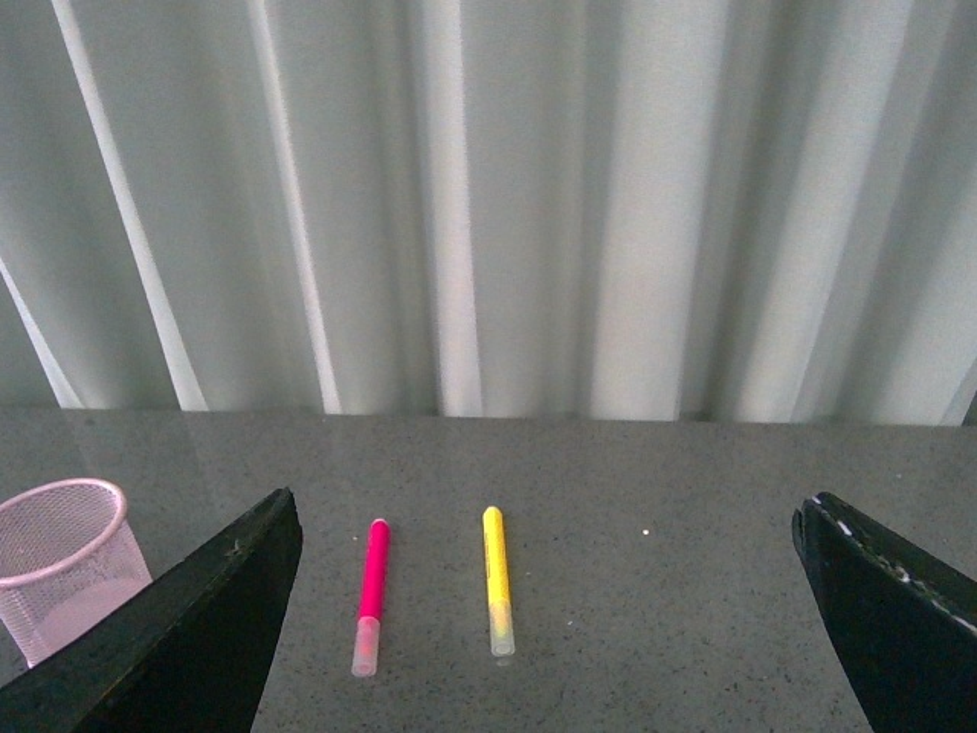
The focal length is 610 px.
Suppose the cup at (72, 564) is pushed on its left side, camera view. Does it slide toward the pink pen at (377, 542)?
yes
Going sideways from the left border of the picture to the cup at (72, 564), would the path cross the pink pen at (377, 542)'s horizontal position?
no
